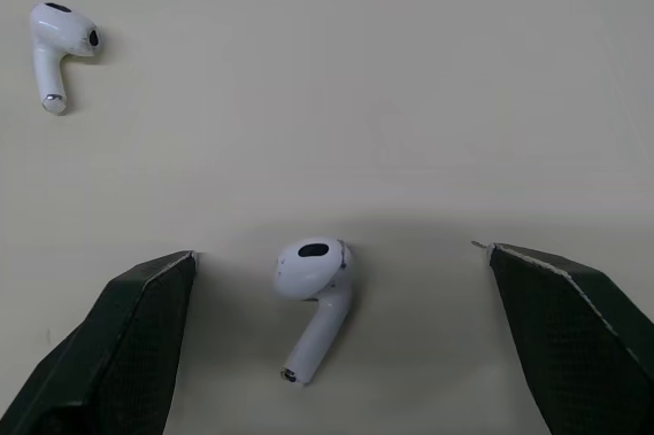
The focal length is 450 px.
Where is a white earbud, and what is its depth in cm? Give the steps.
Location: (314, 271)
Edges: (313, 238), (313, 374)
Size in the image = 374 - 238 = 136 px
Actual size ≈ 2.8 cm
Distance = focal length × actual size / size in the image = 450 × 2.8 / 136 = 9.3 cm
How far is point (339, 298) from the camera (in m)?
0.093
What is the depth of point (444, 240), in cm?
10.2
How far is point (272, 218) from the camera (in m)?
0.102
